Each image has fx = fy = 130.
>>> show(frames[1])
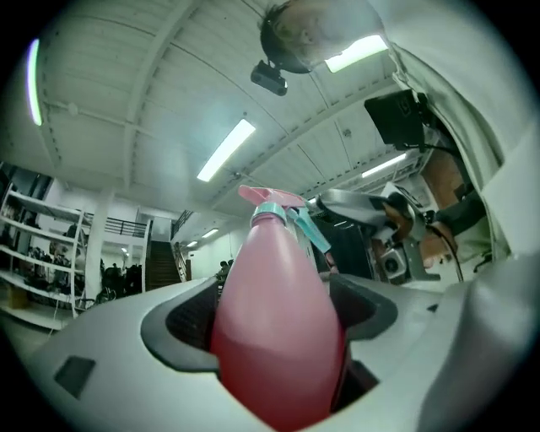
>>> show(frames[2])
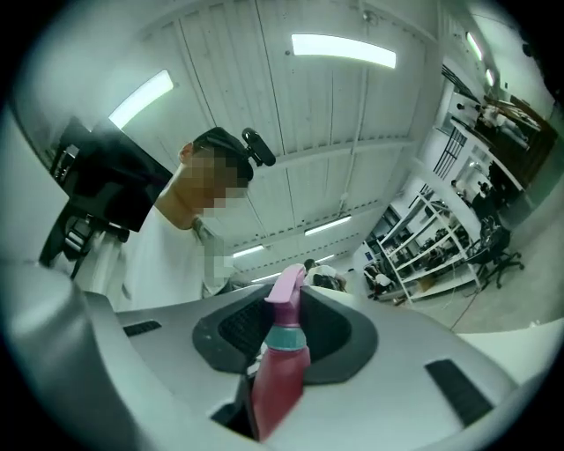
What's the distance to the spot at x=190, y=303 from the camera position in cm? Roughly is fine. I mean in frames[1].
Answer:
6 cm
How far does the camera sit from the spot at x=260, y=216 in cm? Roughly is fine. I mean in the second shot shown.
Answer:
253 cm
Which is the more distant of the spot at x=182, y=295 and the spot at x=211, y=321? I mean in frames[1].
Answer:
The spot at x=211, y=321
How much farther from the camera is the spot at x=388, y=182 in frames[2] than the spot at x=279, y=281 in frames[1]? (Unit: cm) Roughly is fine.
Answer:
253 cm
